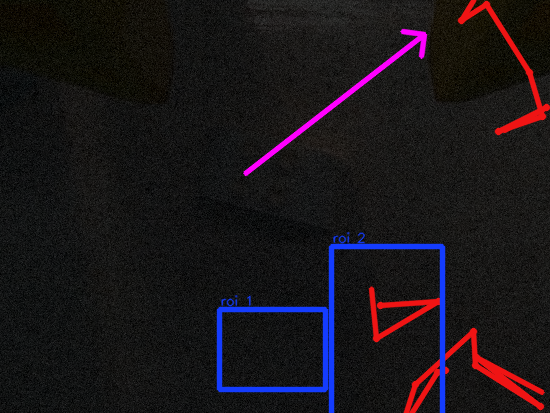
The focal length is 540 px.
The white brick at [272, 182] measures 0.031 m across.
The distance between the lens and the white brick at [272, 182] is 0.227 m.
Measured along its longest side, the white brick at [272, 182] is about 0.060 m.
